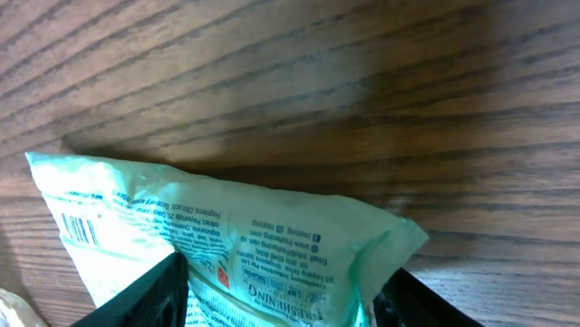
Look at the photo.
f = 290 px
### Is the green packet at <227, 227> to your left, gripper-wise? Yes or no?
yes

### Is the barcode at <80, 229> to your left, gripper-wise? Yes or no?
yes

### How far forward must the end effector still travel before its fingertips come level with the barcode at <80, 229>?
roughly 0.9in

